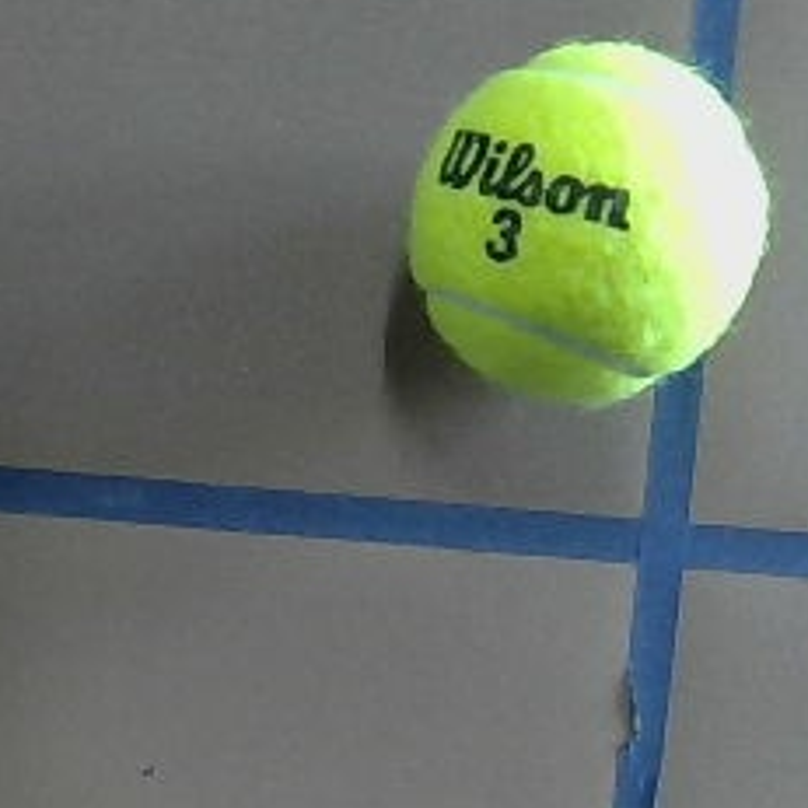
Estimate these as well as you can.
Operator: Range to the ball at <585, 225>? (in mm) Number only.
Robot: 291
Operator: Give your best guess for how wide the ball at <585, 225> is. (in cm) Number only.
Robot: 6.5
